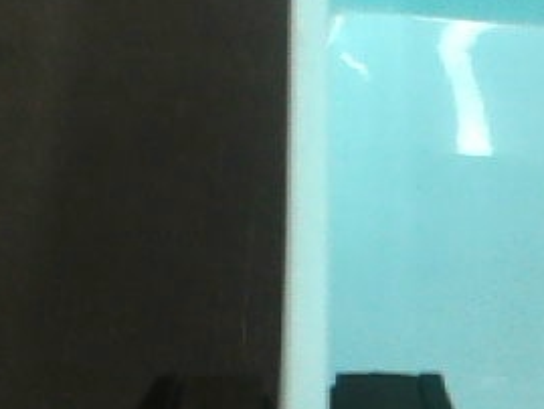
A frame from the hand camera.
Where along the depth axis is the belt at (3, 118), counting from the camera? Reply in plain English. Roughly 47.5 centimeters.
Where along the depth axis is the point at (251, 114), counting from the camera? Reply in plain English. Roughly 45.6 centimeters.
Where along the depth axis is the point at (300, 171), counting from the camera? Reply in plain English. Roughly 10.4 centimeters.
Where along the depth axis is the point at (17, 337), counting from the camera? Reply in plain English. Roughly 42.0 centimeters.
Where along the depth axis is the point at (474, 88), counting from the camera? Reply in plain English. Roughly 23.4 centimeters.
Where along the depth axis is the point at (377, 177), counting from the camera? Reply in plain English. Roughly 22.7 centimeters.
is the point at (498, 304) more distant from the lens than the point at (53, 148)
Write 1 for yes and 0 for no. 0
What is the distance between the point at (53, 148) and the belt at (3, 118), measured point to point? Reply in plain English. approx 3.0 centimeters
